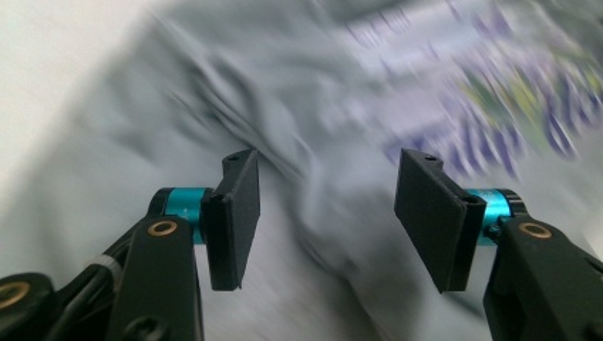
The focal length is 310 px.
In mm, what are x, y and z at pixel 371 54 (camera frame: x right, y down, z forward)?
(48, -79, 211)

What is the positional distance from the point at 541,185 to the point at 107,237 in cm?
22.6

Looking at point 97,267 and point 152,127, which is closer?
point 97,267

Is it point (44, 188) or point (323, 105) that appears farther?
point (323, 105)

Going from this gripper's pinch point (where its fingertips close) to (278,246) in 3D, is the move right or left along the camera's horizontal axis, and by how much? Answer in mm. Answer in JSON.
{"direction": "left", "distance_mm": 19}

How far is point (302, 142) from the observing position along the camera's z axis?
0.557ft

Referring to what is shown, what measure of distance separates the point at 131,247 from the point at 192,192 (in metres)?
0.024

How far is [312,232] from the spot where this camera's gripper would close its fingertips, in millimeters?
30

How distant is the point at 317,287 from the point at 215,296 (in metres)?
0.040

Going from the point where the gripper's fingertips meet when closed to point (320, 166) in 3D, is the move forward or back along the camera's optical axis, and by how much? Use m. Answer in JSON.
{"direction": "forward", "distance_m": 0.051}

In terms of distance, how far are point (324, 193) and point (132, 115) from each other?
4.39 inches

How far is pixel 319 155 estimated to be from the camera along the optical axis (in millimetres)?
167

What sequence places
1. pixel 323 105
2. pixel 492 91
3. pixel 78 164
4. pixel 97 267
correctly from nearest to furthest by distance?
pixel 97 267 < pixel 78 164 < pixel 323 105 < pixel 492 91

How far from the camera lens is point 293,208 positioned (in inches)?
5.53

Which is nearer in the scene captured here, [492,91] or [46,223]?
[46,223]

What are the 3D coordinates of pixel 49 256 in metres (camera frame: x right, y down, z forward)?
(-0.099, 0.034, 0.119)

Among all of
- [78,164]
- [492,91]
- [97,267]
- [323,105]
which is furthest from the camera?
[492,91]

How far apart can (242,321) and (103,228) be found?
0.071 meters

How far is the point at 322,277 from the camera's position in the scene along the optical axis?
11.5 cm

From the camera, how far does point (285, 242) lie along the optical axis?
125 millimetres

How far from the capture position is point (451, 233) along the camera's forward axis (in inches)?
3.08

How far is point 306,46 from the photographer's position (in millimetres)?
209

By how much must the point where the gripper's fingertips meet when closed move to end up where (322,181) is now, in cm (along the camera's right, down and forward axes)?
(0.0, 0.3, 4.5)

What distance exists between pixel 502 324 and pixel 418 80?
6.72 inches

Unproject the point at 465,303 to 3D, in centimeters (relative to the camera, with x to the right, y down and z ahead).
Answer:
(6.3, 5.1, 11.8)

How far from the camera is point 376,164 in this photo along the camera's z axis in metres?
0.169

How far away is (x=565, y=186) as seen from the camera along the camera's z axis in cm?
17.8
